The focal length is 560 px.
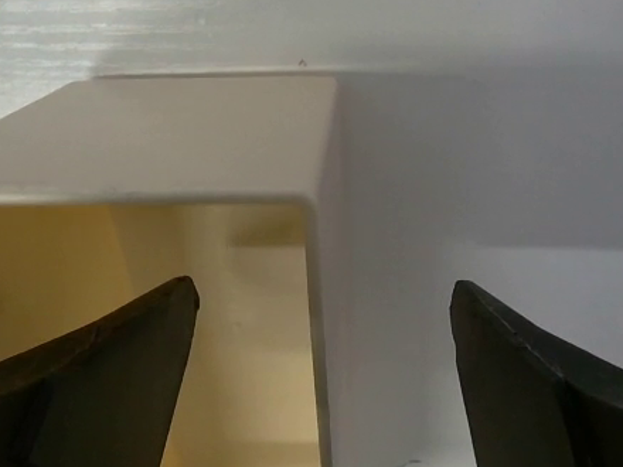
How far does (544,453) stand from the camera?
79 mm

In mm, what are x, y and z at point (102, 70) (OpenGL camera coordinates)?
(-55, 43, -149)

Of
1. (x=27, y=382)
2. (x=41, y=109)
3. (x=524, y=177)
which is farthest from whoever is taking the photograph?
(x=524, y=177)

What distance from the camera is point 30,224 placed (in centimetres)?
12.7

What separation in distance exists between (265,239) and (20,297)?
68 mm

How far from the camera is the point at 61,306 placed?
14.1 centimetres

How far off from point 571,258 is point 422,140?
0.059 m

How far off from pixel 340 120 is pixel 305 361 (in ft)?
0.293

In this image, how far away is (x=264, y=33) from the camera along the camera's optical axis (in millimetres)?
139

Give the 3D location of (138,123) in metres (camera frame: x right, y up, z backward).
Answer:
(-0.035, 0.022, -0.114)

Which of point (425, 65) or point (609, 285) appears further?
point (609, 285)

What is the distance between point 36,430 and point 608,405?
73 mm

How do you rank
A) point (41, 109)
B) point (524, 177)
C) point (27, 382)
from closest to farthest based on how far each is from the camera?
point (27, 382)
point (41, 109)
point (524, 177)

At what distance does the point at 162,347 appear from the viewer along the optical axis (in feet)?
0.411

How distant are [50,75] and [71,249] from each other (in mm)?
48

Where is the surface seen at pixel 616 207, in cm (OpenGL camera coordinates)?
(8.6, 0.7, -15.2)

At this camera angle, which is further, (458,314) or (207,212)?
(207,212)

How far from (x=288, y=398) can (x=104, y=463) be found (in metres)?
0.112

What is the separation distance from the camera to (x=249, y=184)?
0.279ft

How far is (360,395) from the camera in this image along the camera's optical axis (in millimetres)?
199

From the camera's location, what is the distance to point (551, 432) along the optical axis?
2.97 inches

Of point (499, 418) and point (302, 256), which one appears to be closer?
point (499, 418)

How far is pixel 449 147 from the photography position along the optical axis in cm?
14.9
